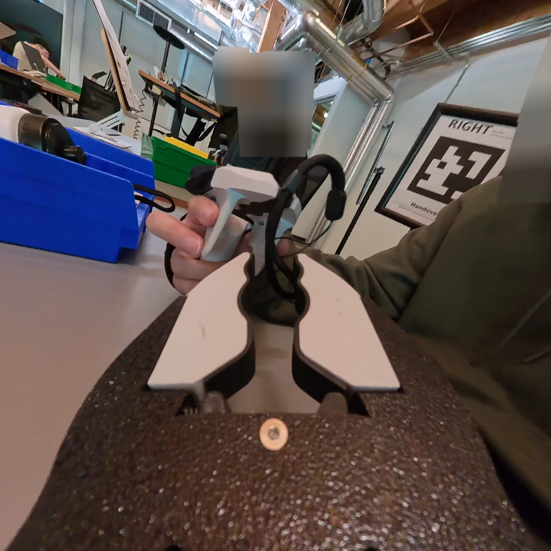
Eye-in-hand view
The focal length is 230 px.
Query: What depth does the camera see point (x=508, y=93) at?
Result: About 223.6 centimeters.
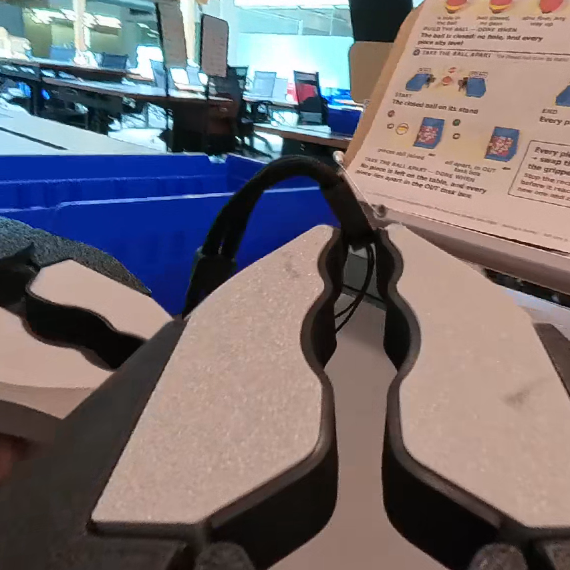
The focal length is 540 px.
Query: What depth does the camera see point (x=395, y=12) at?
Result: About 185.0 centimeters.
